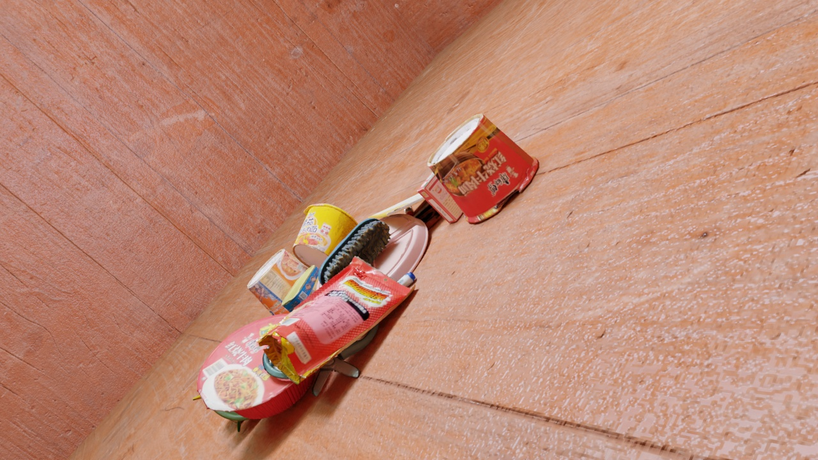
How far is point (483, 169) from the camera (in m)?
0.81
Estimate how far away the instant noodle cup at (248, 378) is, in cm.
88.2
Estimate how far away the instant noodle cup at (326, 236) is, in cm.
132.4
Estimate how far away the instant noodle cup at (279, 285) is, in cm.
135.3
